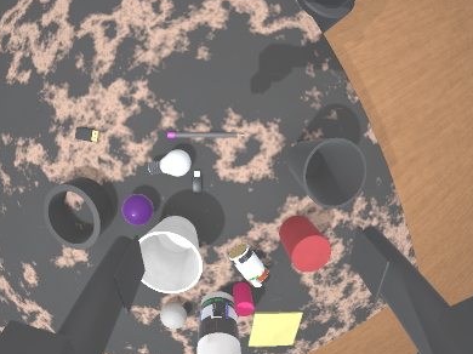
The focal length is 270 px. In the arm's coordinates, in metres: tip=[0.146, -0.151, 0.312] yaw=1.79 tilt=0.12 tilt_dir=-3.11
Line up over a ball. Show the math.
Ball: at (137, 210)
Going straight down, the gripper lands at: (228, 163)
Error right in the image ≈ -0.118 m
Error up in the image ≈ -0.050 m
Image right, in the arm's axes = (cos(yaw), sin(yaw)) = (cos(1.79), sin(1.79)) = (-0.217, 0.976)
Image up, in the arm's axes = (-sin(yaw), cos(yaw)) = (-0.976, -0.217)
Move = error right · image right + error up · image up = -0.118 · (-0.217, 0.976) + (-0.050) · (-0.976, -0.217) = (0.074, -0.104) m
Target = tip + move = (0.146, -0.151) + (0.074, -0.104) = (0.220, -0.255) m
Length of the move = √(0.074² + (-0.104)²) = 0.128 m
Lined up before the move (within 0.02 m)? 0.128 ≥ 0.02, so no
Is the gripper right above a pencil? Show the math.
Pencil: at (204, 135)
Going straight down, the gripper lands at: (228, 163)
Error right in the image ≈ -0.031 m
Error up in the image ≈ 0.039 m
Image right, in the arm's axes = (cos(yaw), sin(yaw)) = (cos(1.79), sin(1.79)) = (-0.217, 0.976)
Image up, in the arm's axes = (-sin(yaw), cos(yaw)) = (-0.976, -0.217)
Move = error right · image right + error up · image up = -0.031 · (-0.217, 0.976) + 0.039 · (-0.976, -0.217) = (-0.031, -0.039) m
Target = tip + move = (0.146, -0.151) + (-0.031, -0.039) = (0.115, -0.190) m
Length of the move = √((-0.031)² + (-0.039)²) = 0.050 m
Lined up (within 0.02 m)? 0.050 ≥ 0.02, so no
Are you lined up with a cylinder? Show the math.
Cylinder: at (305, 244)
Going straight down, the gripper lands at: (228, 163)
Error right in the image ≈ 0.086 m
Error up in the image ≈ -0.088 m
Image right, in the arm's axes = (cos(yaw), sin(yaw)) = (cos(1.79), sin(1.79)) = (-0.217, 0.976)
Image up, in the arm's axes = (-sin(yaw), cos(yaw)) = (-0.976, -0.217)
Move = error right · image right + error up · image up = 0.086 · (-0.217, 0.976) + (-0.088) · (-0.976, -0.217) = (0.067, 0.103) m
Target = tip + move = (0.146, -0.151) + (0.067, 0.103) = (0.213, -0.048) m
Length of the move = √(0.067² + 0.103²) = 0.123 m
Lined up (within 0.02 m)? 0.123 ≥ 0.02, so no
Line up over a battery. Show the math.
Battery: at (249, 264)
Going straight down, the gripper lands at: (228, 163)
Error right in the image ≈ 0.023 m
Error up in the image ≈ -0.135 m
Image right, in the arm's axes = (cos(yaw), sin(yaw)) = (cos(1.79), sin(1.79)) = (-0.217, 0.976)
Image up, in the arm's axes = (-sin(yaw), cos(yaw)) = (-0.976, -0.217)
Move = error right · image right + error up · image up = 0.023 · (-0.217, 0.976) + (-0.135) · (-0.976, -0.217) = (0.127, 0.052) m
Target = tip + move = (0.146, -0.151) + (0.127, 0.052) = (0.273, -0.099) m
Length of the move = √(0.127² + 0.052²) = 0.137 m
Lined up before the move (within 0.02 m)? 0.137 ≥ 0.02, so no
